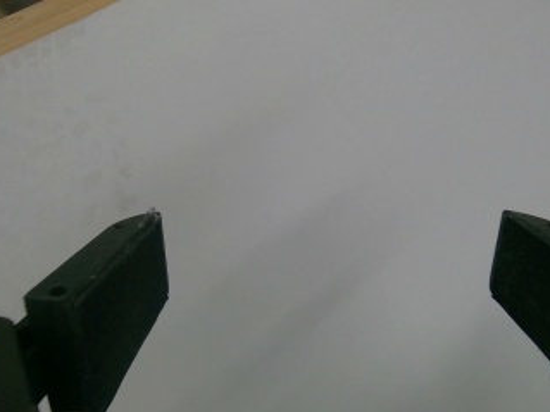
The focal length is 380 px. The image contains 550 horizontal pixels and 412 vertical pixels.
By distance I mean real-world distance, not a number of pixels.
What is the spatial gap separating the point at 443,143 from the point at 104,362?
20.7 centimetres

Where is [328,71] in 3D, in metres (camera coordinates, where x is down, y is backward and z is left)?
(-0.091, -0.253, -0.036)

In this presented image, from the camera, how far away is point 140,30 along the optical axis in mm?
293

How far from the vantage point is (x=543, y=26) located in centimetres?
25.4

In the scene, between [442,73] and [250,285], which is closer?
[250,285]

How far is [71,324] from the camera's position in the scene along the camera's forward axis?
2.43 inches

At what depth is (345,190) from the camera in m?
0.208

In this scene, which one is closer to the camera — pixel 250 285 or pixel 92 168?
pixel 250 285

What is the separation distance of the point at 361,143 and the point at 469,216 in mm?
72

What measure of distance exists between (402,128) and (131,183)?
16.5cm

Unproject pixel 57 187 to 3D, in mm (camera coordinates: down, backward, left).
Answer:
(-11, -229, 130)

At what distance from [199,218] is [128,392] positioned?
90 mm

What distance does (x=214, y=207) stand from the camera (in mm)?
211

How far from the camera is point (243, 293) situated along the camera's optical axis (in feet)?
0.609

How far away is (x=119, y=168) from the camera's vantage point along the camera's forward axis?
231mm

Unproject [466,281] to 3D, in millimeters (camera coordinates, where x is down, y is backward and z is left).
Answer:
(37, -176, -92)

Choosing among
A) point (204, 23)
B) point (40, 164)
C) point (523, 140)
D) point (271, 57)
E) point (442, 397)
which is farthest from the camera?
point (204, 23)

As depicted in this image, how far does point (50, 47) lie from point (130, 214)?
0.573 ft

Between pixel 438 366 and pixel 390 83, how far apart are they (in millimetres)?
172

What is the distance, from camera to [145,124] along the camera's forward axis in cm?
24.6

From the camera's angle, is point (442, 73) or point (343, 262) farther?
point (442, 73)

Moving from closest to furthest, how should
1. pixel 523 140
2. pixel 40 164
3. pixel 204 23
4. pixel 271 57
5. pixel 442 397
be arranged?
pixel 442 397
pixel 523 140
pixel 40 164
pixel 271 57
pixel 204 23

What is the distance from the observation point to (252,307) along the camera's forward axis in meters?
0.182
